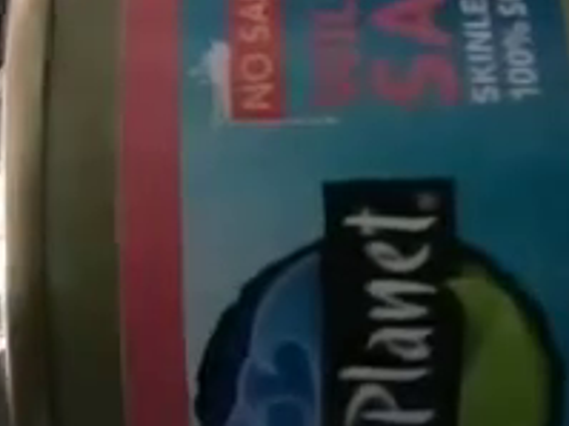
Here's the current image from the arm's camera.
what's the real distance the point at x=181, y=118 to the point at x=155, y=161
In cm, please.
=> Around 0.3 centimeters
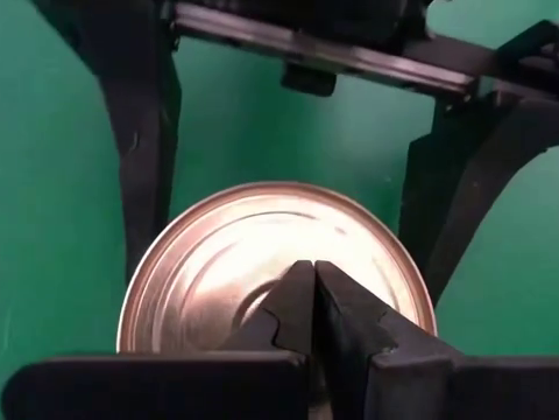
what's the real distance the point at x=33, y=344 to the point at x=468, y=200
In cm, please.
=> Around 13.3 centimeters
